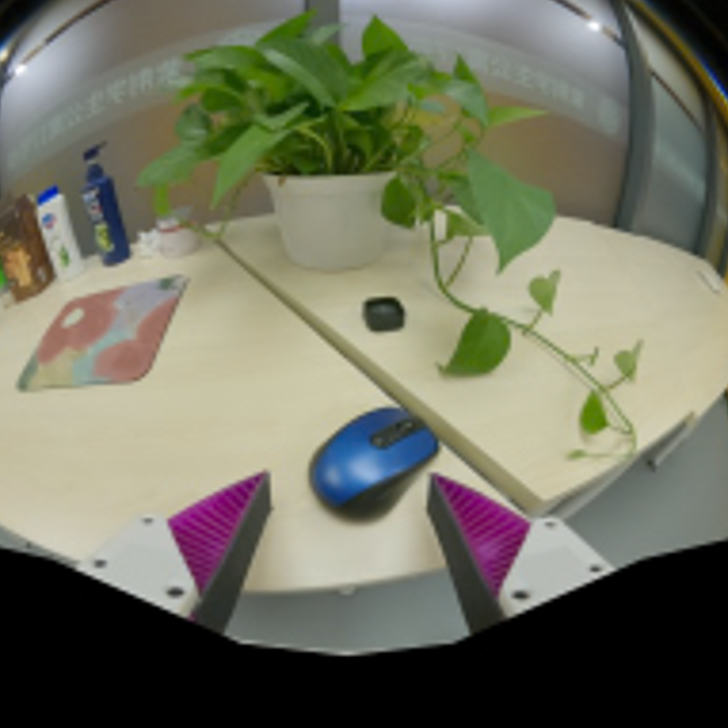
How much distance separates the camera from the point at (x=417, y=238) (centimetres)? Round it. 51 cm
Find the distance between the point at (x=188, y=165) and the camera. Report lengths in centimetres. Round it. 24 cm
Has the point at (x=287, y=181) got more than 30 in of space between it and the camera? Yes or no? no
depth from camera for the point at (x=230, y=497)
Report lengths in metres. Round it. 0.13 m
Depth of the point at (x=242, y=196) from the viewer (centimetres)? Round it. 63 cm
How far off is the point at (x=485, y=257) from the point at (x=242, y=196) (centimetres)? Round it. 52 cm
